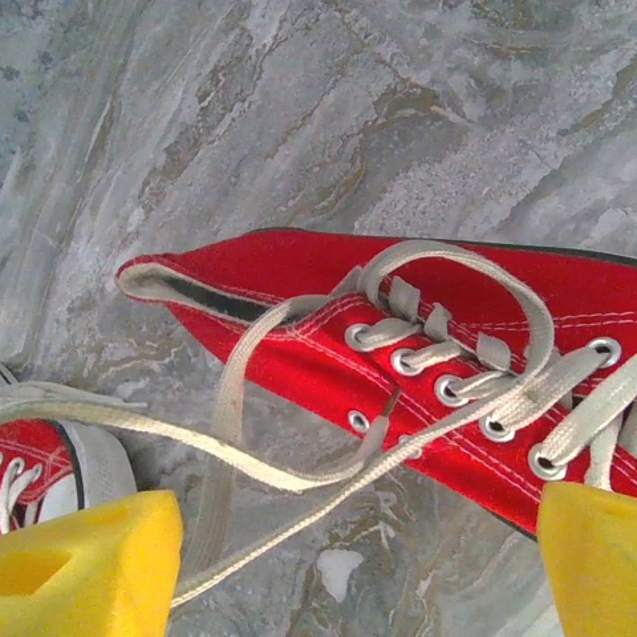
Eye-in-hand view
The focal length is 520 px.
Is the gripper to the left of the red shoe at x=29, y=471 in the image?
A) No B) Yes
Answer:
A
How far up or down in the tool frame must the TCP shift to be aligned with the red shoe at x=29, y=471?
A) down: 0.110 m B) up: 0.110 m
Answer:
A
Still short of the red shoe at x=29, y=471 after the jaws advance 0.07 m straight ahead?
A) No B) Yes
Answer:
B
